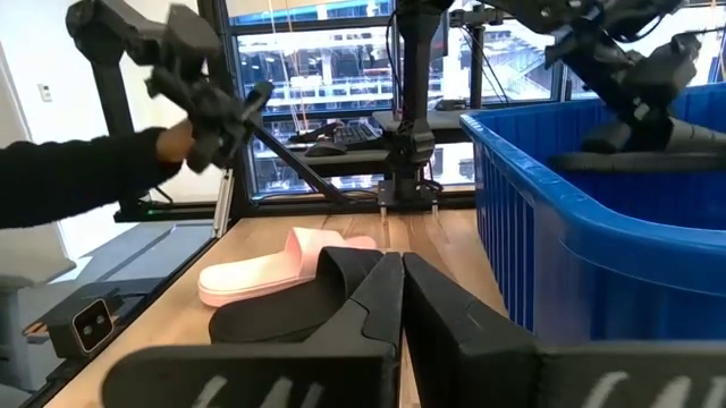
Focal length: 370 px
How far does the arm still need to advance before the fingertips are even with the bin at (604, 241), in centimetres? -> About 3.1 cm
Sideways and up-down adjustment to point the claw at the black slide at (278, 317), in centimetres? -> Left by 10.7 cm; down by 19.4 cm
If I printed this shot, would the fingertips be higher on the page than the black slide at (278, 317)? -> Yes
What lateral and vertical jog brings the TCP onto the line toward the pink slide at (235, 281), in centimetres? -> Left by 18.5 cm; down by 20.6 cm
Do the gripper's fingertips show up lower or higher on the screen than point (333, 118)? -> Lower
